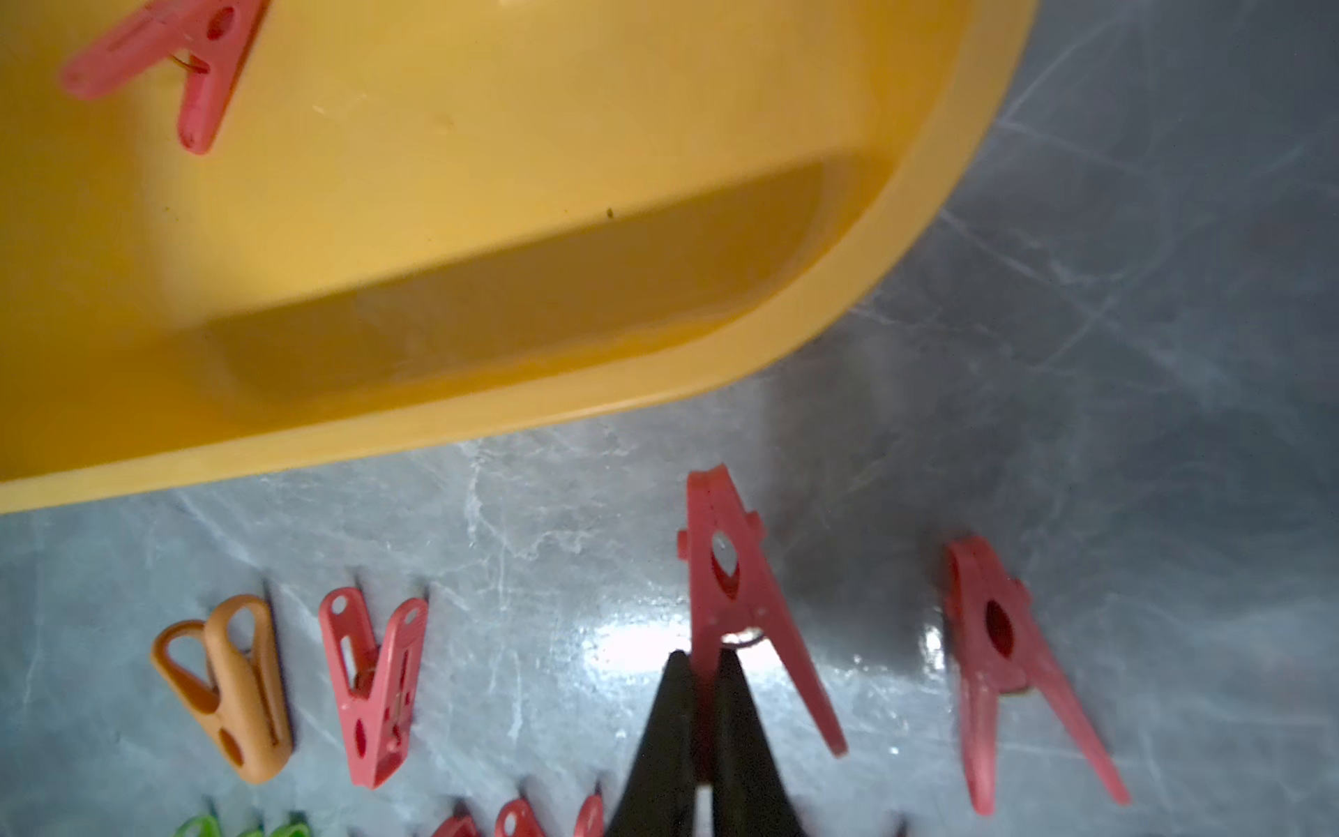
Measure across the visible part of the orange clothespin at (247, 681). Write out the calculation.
Real size: about 5.0 cm
Edges: (202, 622), (292, 741)
Size in the image = sqrt((292 - 202)^2 + (741 - 622)^2) = 149 px
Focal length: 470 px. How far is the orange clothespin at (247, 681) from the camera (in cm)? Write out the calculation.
Depth = focal length * real size / size in the image = 470 * 5.0 / 149 = 15.8 cm
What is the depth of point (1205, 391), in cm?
9.6
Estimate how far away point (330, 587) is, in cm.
15.7
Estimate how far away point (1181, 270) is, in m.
0.096
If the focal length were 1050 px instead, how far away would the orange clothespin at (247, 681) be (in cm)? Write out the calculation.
Depth = focal length * real size / size in the image = 1050 * 5.0 / 149 = 35.2 cm
